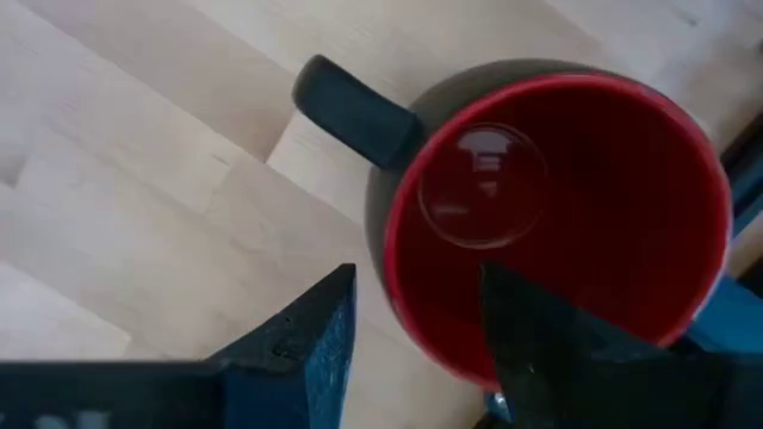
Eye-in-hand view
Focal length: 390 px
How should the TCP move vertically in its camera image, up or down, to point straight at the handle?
up
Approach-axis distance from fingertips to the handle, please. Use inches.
0.4 inches
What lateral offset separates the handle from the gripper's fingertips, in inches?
0.6 inches to the left
